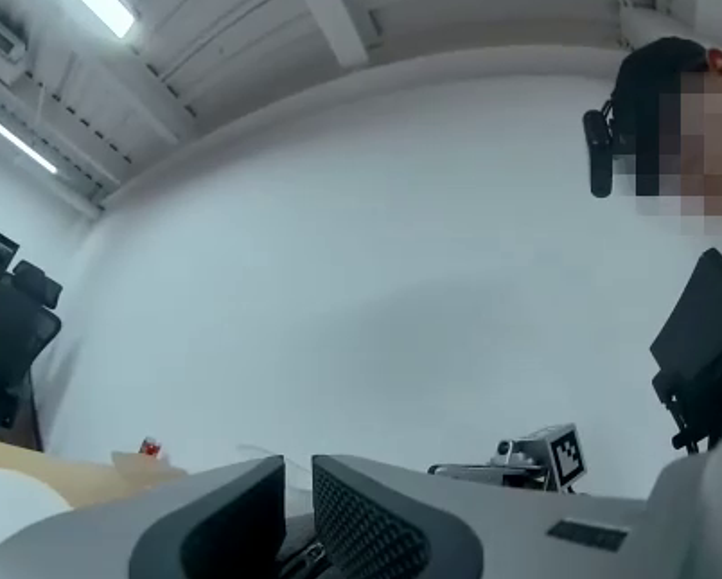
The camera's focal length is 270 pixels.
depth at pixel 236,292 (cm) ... 88
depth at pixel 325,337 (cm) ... 67
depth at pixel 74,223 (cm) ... 321
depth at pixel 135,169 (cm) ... 318
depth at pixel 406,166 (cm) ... 94
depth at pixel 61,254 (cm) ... 300
